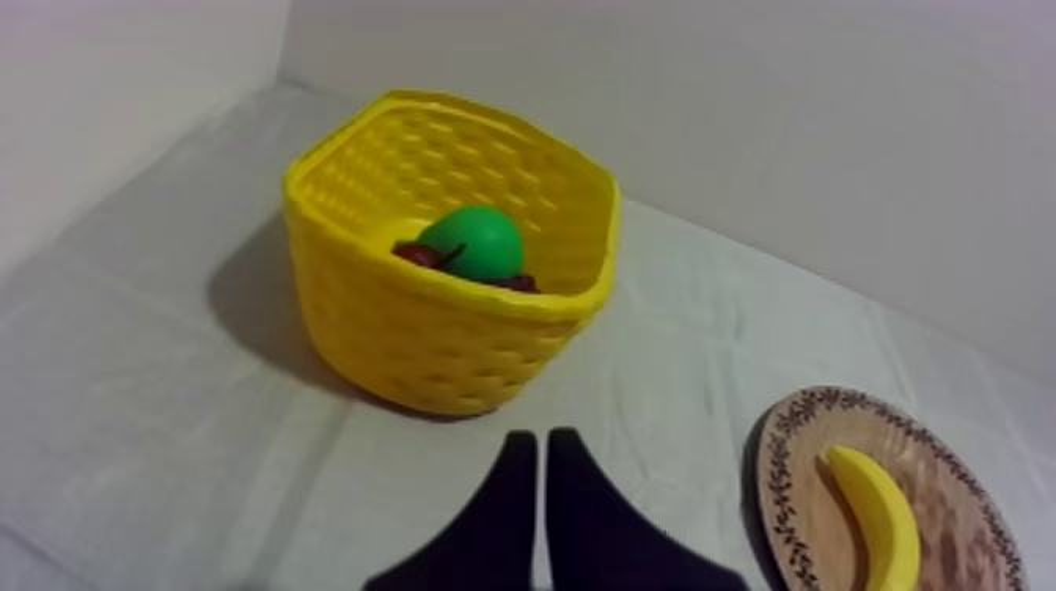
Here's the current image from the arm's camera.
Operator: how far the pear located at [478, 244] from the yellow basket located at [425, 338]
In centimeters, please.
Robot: 12.1 cm.
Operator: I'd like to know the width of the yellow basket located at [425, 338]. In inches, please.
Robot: 7.5 in.
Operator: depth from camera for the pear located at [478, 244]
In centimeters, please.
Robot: 42.2 cm.
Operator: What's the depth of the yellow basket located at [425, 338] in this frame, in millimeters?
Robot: 319 mm.
